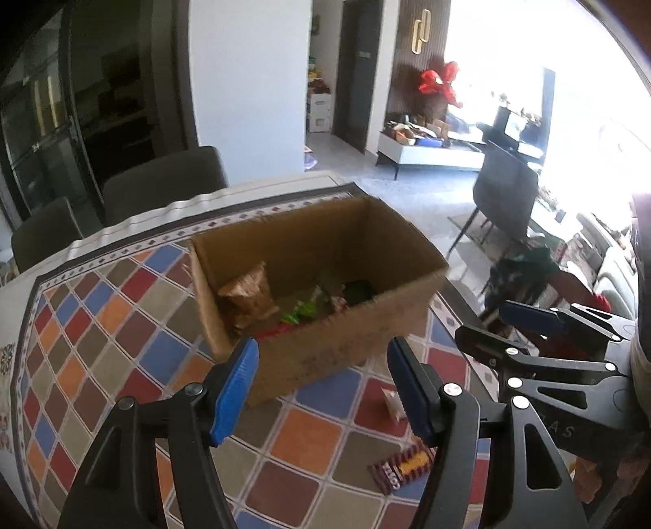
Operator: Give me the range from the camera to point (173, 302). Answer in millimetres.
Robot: Roughly 357 millimetres from the viewpoint.
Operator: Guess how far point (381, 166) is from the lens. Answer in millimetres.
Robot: 2485 millimetres.
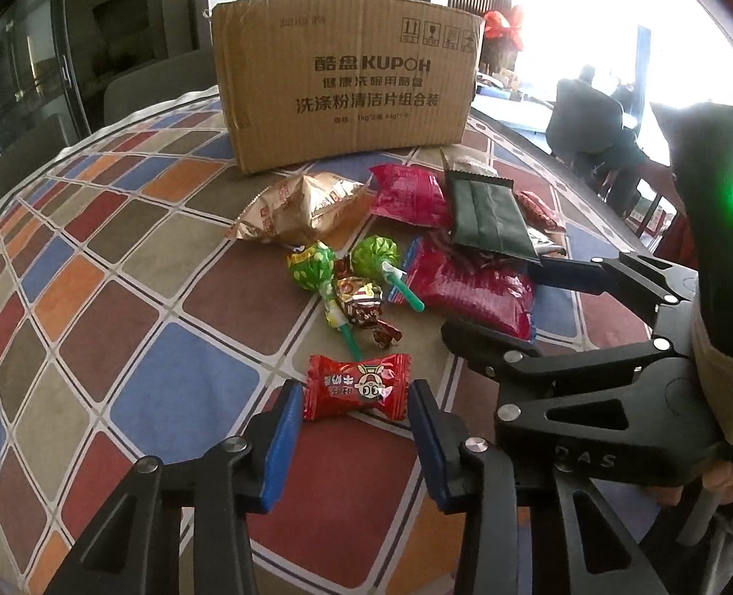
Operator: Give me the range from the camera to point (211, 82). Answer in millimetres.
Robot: Roughly 517 millimetres from the viewpoint.
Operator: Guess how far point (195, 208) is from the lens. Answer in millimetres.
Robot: 207 millimetres.
